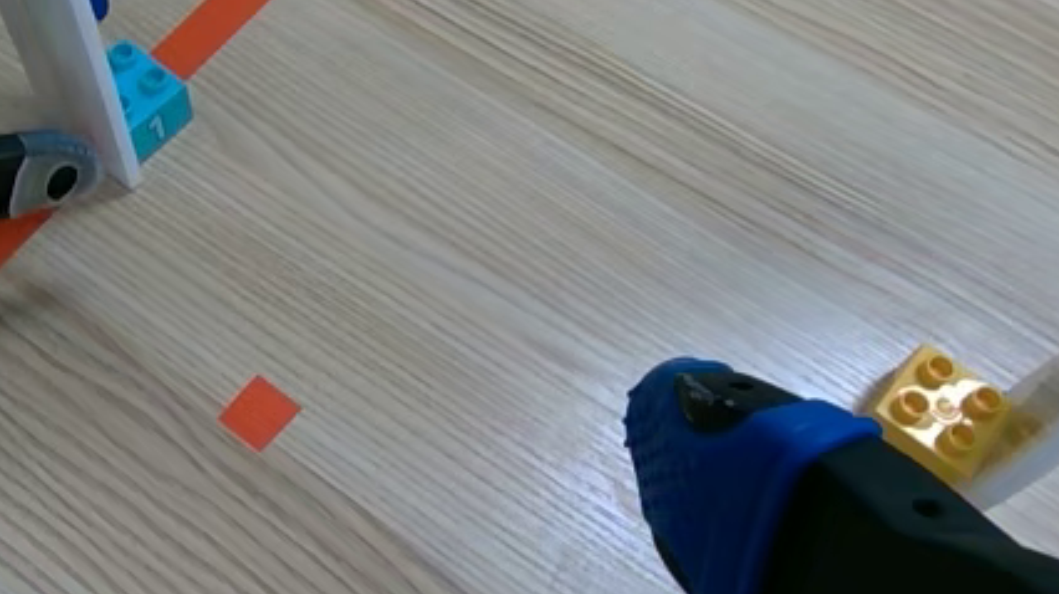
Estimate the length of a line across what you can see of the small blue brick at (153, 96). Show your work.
Actual span ≈ 3.5 cm
Opposite edges: (139, 48), (167, 139)
Apparent span = √((167 − 139)² + (139 − 48)²) = 95 px
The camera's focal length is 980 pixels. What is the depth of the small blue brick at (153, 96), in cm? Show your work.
Depth = focal length × actual span ÷ apparent span = 980 × 3.5 ÷ 95 = 36.1 cm
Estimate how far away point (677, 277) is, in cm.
34.0
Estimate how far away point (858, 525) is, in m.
0.08
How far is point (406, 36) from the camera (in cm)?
37.8
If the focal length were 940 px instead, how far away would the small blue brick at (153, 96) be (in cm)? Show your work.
Depth = focal length × actual span ÷ apparent span = 940 × 3.5 ÷ 95 = 34.6 cm
